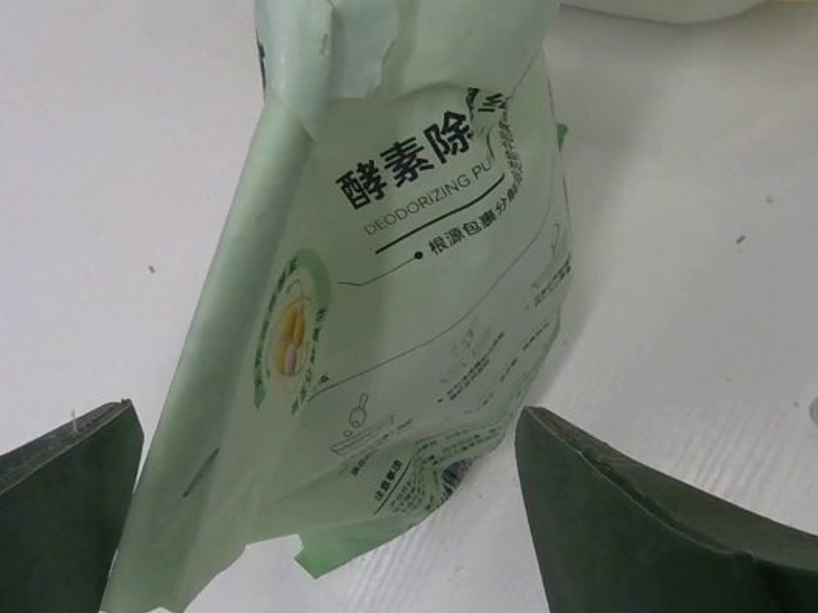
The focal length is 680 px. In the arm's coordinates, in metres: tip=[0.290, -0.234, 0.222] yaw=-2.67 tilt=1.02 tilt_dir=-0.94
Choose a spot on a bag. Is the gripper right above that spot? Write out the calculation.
Bag: at (371, 337)
Spot straight below the gripper: (398, 417)
Offset right in the image ≈ -0.002 m
Offset up in the image ≈ 0.022 m
Image right, in the arm's axes = (cos(yaw), sin(yaw)) = (cos(-2.67), sin(-2.67)) = (-0.891, -0.454)
Image up, in the arm's axes = (-sin(yaw), cos(yaw)) = (0.454, -0.891)
Move = offset right × image right + offset up × image up = -0.002 × (-0.891, -0.454) + 0.022 × (0.454, -0.891) = (0.012, -0.019) m
Goal = tip + move = (0.290, -0.234) + (0.012, -0.019) = (0.302, -0.253) m
Length of the move = √(0.012² + (-0.019)²) = 0.022 m
Lined up (within 0.02 m)? 0.022 ≥ 0.02, so no
